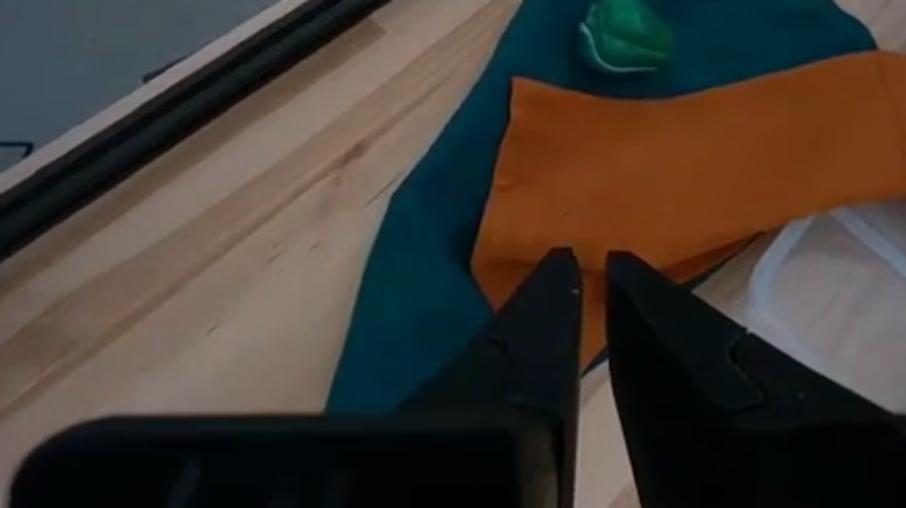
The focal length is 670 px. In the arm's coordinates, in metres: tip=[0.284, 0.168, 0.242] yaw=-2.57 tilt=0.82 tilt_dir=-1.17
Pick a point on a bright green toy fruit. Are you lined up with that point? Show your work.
Bright green toy fruit: at (624, 31)
Going straight down, the gripper lands at: (463, 429)
Error right in the picture ≈ 0.080 m
Error up in the picture ≈ 0.215 m
Picture right, in the arm's axes = (cos(yaw), sin(yaw)) = (cos(-2.57), sin(-2.57)) = (-0.841, -0.541)
Picture up, in the arm's axes = (-sin(yaw), cos(yaw)) = (0.541, -0.841)
Move = error right · picture right + error up · picture up = 0.080 · (-0.841, -0.541) + 0.215 · (0.541, -0.841) = (0.049, -0.224) m
Goal = tip + move = (0.284, 0.168) + (0.049, -0.224) = (0.333, -0.056) m
Length of the move = √(0.049² + (-0.224)²) = 0.229 m
Lined up (within 0.02 m)? 0.229 ≥ 0.02, so no
